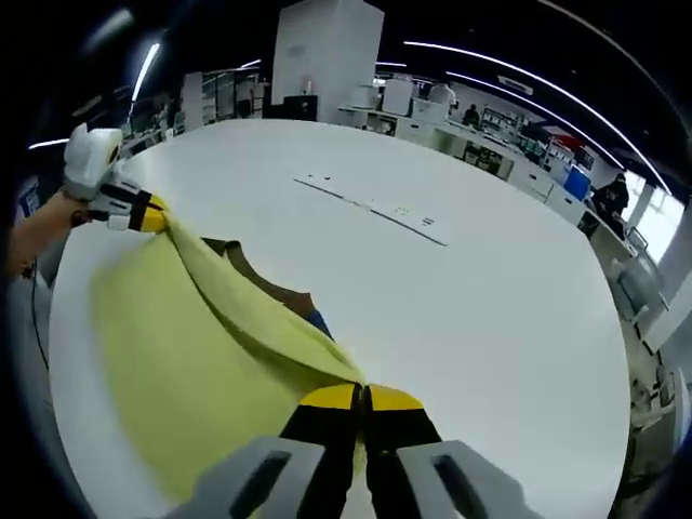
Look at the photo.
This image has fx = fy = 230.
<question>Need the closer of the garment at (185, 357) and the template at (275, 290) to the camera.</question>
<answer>the garment</answer>
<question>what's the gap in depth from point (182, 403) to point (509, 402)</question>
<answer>4.2 centimetres</answer>
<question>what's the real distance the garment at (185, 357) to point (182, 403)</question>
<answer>3.5 centimetres</answer>
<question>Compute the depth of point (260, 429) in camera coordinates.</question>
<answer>10.4 centimetres</answer>
